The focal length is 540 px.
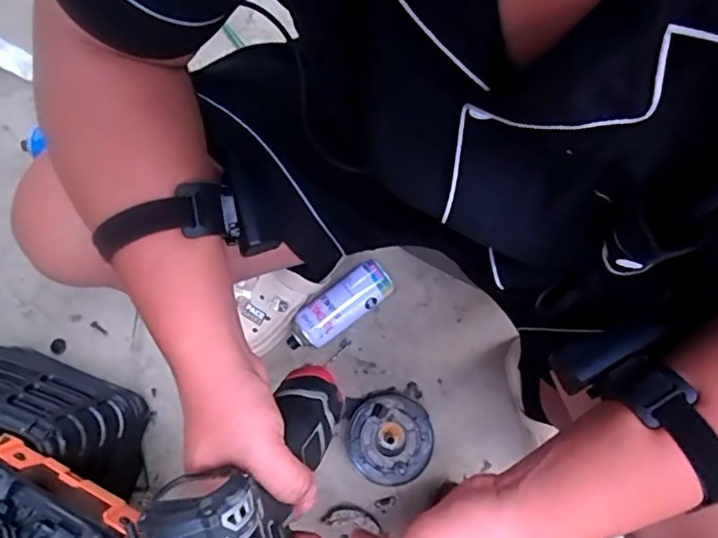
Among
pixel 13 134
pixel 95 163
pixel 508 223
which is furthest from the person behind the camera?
pixel 13 134

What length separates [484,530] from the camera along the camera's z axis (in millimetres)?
308

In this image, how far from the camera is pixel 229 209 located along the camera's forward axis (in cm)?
39.2

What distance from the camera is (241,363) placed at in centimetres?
35.2

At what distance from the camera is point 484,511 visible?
1.038 feet

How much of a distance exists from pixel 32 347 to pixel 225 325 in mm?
730

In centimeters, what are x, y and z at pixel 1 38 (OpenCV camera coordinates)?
(-74.5, -47.9, 112.4)

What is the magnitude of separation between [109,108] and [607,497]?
37.9cm

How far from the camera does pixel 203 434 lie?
1.085ft

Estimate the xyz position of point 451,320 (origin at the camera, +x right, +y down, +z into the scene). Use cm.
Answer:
(15.3, 8.5, 89.4)

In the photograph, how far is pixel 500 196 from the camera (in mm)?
364

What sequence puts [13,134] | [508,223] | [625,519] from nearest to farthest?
1. [625,519]
2. [508,223]
3. [13,134]

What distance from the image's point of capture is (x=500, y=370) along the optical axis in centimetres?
88.2

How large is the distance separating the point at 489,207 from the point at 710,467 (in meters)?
0.204

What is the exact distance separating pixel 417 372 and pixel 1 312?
0.729m

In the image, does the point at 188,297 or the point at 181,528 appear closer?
the point at 181,528

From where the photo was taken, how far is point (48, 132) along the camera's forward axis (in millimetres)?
355

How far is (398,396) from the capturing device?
0.854 m

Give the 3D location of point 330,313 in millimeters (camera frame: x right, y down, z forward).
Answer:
(-45, 69, 842)

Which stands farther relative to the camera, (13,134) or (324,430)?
(13,134)

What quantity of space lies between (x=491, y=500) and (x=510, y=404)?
0.583 meters

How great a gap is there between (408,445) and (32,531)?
493 millimetres

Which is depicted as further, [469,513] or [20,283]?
[20,283]
